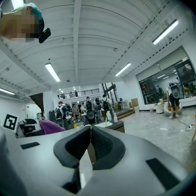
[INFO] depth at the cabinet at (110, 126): 1.00 m
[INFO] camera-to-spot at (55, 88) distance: 2.97 m
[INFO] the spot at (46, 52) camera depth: 1.00 m
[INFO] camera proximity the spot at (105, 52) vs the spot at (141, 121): the spot at (105, 52)
